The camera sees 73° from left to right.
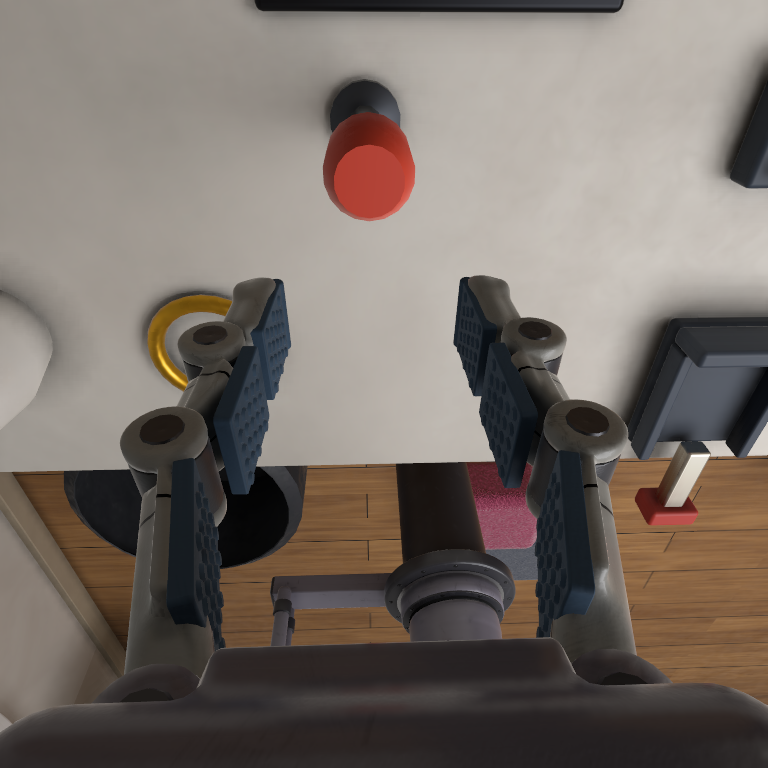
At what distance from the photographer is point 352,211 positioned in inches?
10.00

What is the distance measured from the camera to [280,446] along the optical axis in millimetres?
588

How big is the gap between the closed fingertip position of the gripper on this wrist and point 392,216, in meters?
0.318

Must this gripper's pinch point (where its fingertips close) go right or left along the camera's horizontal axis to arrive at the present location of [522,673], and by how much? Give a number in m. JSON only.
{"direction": "right", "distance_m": 0.017}

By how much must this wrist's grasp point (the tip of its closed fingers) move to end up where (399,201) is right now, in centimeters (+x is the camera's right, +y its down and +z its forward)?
(1.0, -7.8, 11.2)

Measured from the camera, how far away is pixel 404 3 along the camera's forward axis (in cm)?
33.1

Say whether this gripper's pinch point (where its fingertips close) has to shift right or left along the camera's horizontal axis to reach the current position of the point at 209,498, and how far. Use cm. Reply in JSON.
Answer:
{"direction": "left", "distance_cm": 3.1}

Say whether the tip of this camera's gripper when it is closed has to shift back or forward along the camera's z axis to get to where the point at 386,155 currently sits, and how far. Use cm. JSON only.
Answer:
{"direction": "forward", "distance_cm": 9.9}

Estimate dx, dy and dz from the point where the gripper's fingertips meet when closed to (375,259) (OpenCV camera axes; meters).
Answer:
(-0.005, -0.098, 0.313)

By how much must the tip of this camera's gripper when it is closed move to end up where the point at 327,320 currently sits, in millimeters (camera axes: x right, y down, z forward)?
(-51, -49, 349)

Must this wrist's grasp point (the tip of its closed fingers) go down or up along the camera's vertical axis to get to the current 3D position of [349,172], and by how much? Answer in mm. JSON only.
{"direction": "up", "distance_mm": 88}

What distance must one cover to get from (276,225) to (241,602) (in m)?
2.257

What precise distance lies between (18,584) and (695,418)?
85.55 inches

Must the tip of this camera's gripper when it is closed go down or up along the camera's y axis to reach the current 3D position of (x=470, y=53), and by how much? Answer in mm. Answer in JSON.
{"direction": "up", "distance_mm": 220}

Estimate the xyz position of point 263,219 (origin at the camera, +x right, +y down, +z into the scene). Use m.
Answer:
(-0.100, -0.136, 0.428)

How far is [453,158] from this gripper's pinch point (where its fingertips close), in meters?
0.317

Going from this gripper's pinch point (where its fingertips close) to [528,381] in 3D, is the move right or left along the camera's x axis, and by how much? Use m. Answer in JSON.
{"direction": "right", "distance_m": 0.033}

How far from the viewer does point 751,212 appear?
43.9 centimetres

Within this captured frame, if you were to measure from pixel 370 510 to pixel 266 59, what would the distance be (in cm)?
174.5

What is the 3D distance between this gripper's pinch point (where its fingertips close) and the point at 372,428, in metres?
0.440
